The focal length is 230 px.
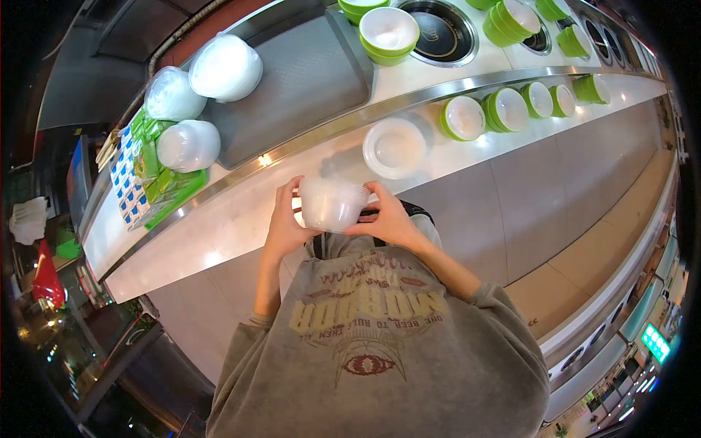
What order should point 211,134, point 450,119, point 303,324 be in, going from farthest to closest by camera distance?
point 450,119 → point 211,134 → point 303,324

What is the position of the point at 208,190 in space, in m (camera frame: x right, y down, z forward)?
(-0.482, -0.083, 0.644)

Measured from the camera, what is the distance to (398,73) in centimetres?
40.5

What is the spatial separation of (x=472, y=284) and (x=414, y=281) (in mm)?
117

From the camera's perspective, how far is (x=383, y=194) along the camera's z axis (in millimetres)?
403

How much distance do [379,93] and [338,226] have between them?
28.6cm

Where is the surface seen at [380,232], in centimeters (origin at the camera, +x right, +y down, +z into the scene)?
(5.0, 3.1, 39.8)

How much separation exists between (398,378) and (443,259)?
24.3cm

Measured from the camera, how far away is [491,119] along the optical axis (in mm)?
443

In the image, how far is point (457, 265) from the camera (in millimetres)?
375

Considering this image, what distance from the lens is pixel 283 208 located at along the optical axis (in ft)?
1.315

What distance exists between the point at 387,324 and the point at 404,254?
173mm

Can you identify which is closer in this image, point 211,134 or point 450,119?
point 211,134

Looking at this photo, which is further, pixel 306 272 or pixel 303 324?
pixel 306 272

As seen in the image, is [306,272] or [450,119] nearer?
[306,272]

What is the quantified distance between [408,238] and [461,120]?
1.135 feet

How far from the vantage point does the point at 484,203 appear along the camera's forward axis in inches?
59.91

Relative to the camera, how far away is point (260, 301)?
37.3cm

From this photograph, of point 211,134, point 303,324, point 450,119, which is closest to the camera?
point 303,324

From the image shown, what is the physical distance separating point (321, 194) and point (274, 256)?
0.467ft

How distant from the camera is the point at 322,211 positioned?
408mm

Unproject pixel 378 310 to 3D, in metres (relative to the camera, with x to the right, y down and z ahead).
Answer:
(0.039, 0.139, 0.306)

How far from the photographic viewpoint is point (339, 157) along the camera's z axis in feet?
1.941
